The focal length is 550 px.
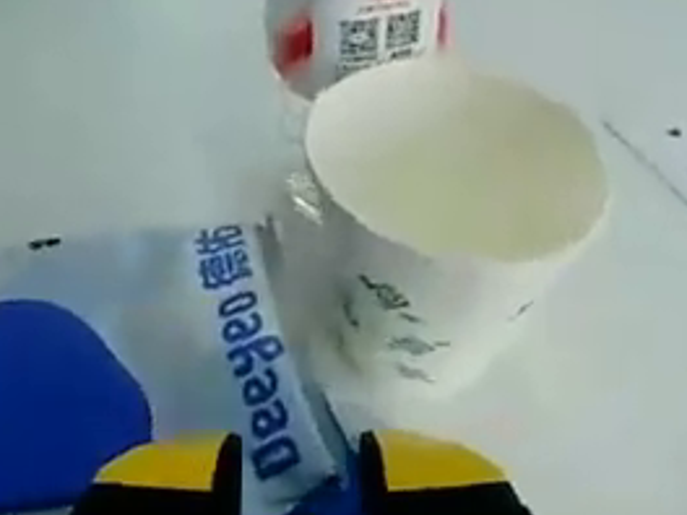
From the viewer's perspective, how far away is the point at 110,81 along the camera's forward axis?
0.28m

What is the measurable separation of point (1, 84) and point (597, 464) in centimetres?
35.5

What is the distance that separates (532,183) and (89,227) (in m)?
0.17

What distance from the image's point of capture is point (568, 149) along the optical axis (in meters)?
0.13

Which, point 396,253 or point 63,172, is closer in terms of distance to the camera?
point 396,253

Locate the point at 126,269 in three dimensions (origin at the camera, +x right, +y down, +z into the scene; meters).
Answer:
(-0.079, 0.006, 0.192)

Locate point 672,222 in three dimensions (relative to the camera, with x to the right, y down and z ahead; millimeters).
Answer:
(156, -12, 227)

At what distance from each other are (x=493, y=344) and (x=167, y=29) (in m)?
0.28

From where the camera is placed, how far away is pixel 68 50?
0.974 feet

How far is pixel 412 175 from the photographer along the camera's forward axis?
124 mm

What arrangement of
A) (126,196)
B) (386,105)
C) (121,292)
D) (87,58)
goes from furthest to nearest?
(87,58) → (126,196) → (121,292) → (386,105)

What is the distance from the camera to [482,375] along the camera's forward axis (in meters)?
0.18

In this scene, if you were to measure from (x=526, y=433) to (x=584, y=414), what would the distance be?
0.02m

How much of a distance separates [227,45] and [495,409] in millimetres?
246

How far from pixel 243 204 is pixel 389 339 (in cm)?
10.5

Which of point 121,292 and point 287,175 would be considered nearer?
point 121,292

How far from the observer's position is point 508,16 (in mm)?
338

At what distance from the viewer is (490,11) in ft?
1.12

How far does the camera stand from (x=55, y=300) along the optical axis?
0.584ft

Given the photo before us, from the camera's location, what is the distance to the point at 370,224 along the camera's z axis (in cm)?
11.3

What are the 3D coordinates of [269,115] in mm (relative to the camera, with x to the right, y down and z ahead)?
(-36, -69, 260)

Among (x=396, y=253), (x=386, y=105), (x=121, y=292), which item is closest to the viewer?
(x=396, y=253)

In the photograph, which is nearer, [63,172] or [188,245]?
[188,245]
